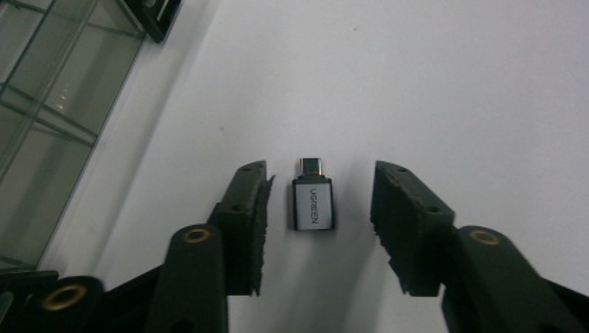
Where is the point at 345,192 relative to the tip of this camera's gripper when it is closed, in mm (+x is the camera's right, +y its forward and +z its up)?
(10, 2, -2)

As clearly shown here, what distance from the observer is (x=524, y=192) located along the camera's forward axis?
0.118 m

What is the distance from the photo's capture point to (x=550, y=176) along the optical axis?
0.120 meters

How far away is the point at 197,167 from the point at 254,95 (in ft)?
0.122

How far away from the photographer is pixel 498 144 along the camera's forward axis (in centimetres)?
12.3

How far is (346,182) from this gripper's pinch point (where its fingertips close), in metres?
0.011

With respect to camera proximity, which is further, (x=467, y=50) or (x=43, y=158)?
(x=467, y=50)

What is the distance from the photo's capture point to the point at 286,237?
111 millimetres

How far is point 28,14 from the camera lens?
12.6 cm

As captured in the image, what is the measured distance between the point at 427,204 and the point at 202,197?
79mm

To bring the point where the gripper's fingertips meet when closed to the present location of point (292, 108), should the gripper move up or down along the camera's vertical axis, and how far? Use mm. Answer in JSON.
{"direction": "up", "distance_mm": 31}

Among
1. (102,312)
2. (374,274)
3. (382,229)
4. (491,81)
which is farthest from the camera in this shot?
(491,81)

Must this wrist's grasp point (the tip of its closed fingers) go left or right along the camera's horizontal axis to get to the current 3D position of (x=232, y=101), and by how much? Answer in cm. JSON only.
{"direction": "left", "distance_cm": 3.5}

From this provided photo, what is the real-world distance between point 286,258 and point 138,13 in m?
0.103

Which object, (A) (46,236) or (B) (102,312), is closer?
(B) (102,312)

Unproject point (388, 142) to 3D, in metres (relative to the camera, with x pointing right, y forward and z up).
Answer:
(0.038, 0.121, 0.010)

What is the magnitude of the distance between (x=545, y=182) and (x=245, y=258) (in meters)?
0.123

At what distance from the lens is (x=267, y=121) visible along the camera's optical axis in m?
0.122

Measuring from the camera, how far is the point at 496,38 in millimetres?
136

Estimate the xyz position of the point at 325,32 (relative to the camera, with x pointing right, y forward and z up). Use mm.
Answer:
(14, 133, 59)

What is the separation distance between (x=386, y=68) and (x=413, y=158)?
0.135ft

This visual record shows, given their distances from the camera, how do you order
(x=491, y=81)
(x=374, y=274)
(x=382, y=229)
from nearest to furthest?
(x=382, y=229), (x=374, y=274), (x=491, y=81)

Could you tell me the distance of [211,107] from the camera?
123 mm

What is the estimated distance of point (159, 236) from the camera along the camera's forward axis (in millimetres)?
110

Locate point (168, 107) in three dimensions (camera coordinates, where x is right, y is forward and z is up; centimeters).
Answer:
(-5.1, 12.2, 2.4)

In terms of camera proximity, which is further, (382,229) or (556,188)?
(556,188)

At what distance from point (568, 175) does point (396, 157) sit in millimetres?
71
